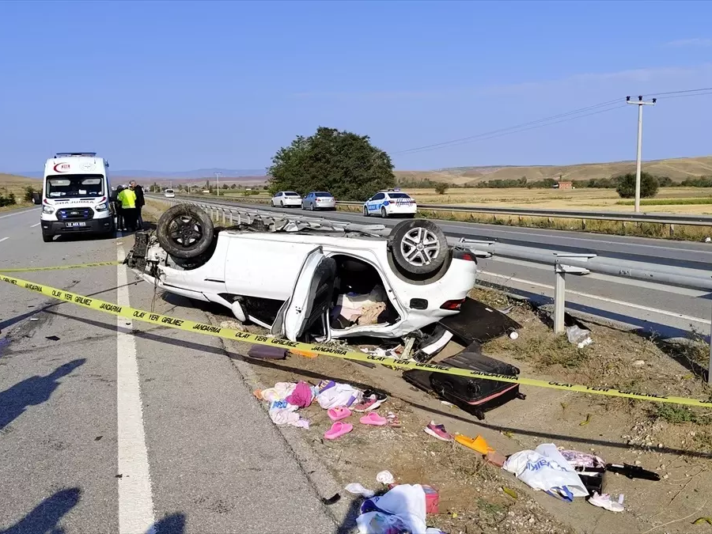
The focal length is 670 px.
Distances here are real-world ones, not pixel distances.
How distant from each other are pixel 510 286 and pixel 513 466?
17.8ft

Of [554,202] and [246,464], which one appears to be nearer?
[246,464]

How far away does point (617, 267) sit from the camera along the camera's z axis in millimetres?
6003

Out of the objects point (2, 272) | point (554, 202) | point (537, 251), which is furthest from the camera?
point (554, 202)

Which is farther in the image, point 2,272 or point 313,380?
point 2,272

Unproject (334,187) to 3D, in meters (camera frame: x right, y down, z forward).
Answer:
(-2.11, -7.68, 64.55)

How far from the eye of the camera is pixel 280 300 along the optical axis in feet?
22.2

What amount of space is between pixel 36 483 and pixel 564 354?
14.5 ft

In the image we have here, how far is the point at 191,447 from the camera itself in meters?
4.16

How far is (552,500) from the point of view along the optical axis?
12.9 ft

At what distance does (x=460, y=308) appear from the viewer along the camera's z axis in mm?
6681

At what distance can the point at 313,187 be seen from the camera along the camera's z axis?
65.5 meters

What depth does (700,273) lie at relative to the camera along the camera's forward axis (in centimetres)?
522

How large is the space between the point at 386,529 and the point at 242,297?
4.32 meters

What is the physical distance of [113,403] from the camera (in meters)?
4.98

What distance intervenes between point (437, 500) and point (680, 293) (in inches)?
128

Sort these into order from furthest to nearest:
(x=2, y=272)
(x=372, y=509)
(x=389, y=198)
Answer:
(x=389, y=198)
(x=2, y=272)
(x=372, y=509)

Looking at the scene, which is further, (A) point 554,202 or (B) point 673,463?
(A) point 554,202

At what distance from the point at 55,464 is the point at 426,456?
224 cm

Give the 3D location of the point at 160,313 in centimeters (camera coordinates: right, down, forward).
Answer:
(-242, 58, 821)

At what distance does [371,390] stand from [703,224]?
18.8 metres

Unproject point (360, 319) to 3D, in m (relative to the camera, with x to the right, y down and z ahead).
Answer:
(0.05, 0.56, 7.09)

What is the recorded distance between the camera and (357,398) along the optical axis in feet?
16.6
